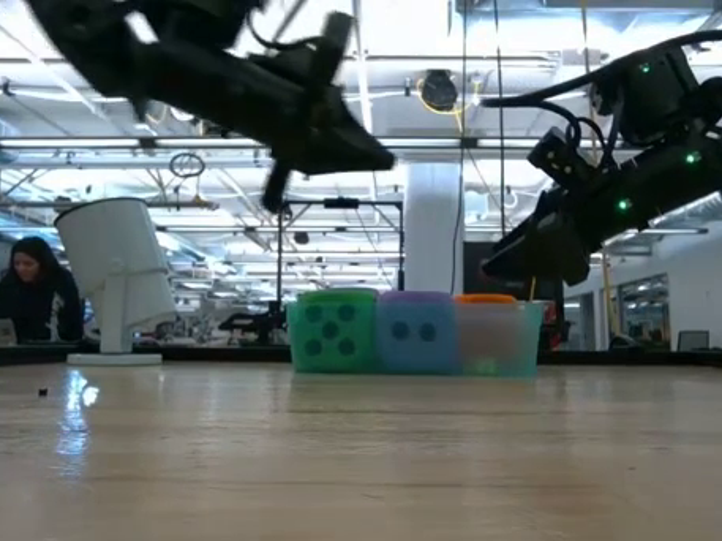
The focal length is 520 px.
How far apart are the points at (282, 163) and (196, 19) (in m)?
0.129
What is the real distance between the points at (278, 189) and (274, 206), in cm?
2.2
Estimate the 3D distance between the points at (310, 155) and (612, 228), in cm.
26.8
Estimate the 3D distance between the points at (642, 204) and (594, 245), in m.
0.051
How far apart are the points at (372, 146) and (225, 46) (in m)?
0.151
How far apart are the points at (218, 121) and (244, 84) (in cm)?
3.7
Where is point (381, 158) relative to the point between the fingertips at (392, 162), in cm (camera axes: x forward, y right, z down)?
-1.3, -1.0, 0.0
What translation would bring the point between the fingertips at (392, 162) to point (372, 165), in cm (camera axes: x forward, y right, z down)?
-0.9, -1.8, 0.5
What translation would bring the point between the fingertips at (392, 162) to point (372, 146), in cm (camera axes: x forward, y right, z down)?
-1.7, -1.8, -0.9
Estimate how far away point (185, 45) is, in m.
0.389
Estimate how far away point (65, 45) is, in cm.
37.5
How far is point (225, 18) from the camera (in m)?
0.405
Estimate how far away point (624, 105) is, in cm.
43.4
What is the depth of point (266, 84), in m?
0.403
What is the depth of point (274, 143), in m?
0.422
